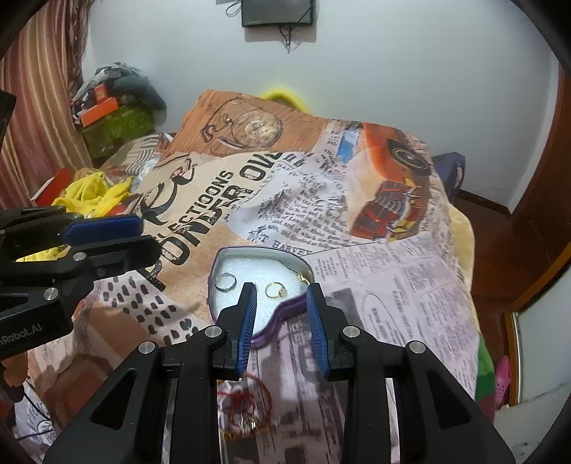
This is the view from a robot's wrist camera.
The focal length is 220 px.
The printed newspaper-collage cloth near 393,278 is at a depth of 0.22 m.
Out of the heart-shaped tin near 262,286 and the point at 182,99, the one further from the camera is the point at 182,99.
Measured from the camera, the closer of the point at 232,144 and the point at 365,127 is the point at 232,144.
Measured from the camera, the farther of the point at 331,188 and the point at 299,65 is the point at 299,65.
Between the printed newspaper-collage cloth near 393,278 and the heart-shaped tin near 262,286, the distance is 0.14 m.
Between the point at 361,154 and the point at 328,173, the one that comes first in depth is the point at 328,173.
